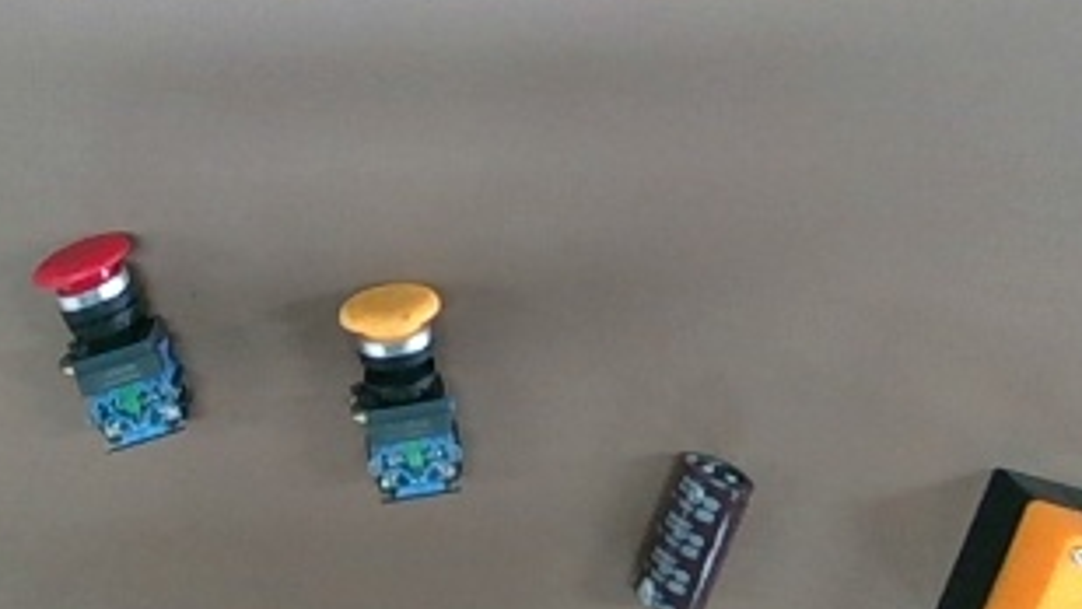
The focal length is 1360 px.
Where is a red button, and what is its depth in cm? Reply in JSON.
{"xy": [85, 260], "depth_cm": 51.3}
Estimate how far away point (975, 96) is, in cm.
52.8
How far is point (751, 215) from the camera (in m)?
0.54
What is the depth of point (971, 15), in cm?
52.1
